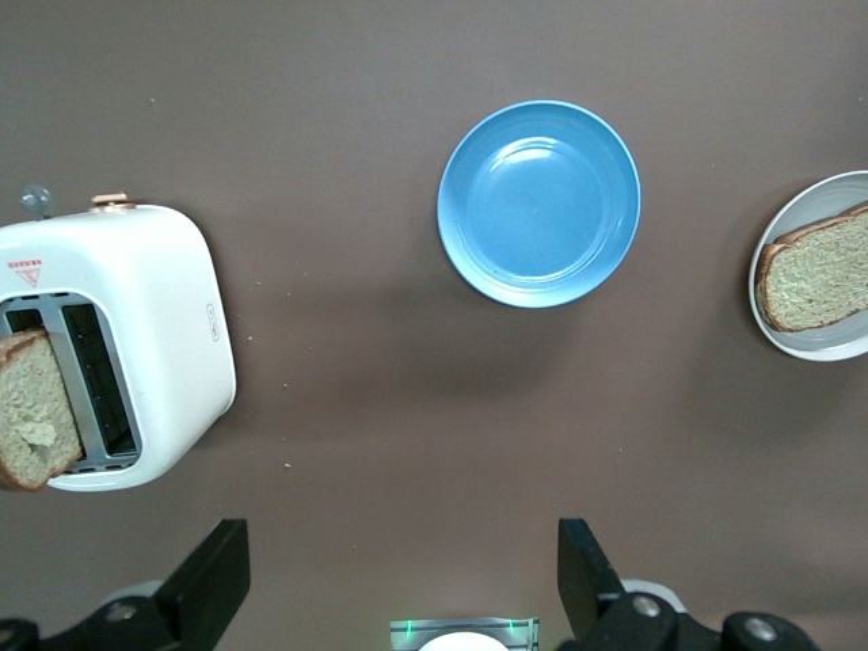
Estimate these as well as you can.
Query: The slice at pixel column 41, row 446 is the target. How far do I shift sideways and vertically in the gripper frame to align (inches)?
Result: Move 11.2 in left and 1.7 in down.
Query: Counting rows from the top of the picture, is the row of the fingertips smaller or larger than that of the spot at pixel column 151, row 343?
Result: The row number is larger for the fingertips.
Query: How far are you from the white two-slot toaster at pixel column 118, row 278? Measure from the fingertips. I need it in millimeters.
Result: Distance is 336 mm.
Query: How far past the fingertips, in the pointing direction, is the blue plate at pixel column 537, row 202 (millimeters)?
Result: The blue plate at pixel column 537, row 202 is 380 mm ahead.
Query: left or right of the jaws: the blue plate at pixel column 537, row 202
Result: Easy: right.
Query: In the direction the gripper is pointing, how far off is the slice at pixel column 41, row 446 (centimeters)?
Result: Around 21.8 cm forward.
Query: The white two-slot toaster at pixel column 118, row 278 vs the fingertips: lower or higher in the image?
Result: In the image, the white two-slot toaster at pixel column 118, row 278 appears higher than the fingertips.
